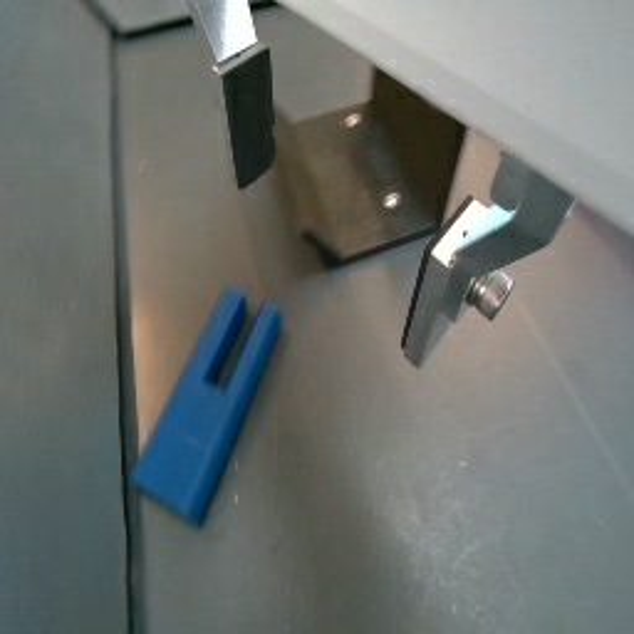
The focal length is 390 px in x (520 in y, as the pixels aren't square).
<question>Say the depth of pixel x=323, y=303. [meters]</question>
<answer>About 0.253 meters</answer>
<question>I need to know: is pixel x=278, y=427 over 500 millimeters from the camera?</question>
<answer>No</answer>
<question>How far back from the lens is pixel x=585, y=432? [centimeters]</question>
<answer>About 21.1 centimeters</answer>
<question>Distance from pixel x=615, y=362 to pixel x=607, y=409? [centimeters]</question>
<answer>About 2.7 centimeters</answer>
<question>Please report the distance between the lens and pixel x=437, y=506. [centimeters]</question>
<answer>About 19.7 centimeters</answer>
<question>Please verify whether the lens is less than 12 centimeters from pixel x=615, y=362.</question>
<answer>No</answer>
